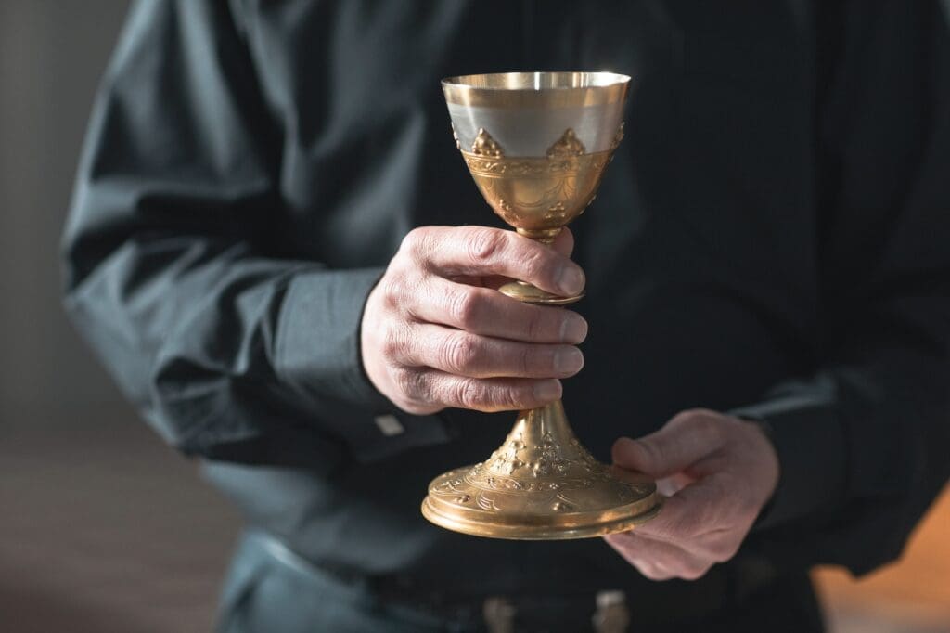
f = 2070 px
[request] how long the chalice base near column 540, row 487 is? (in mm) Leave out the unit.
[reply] 100
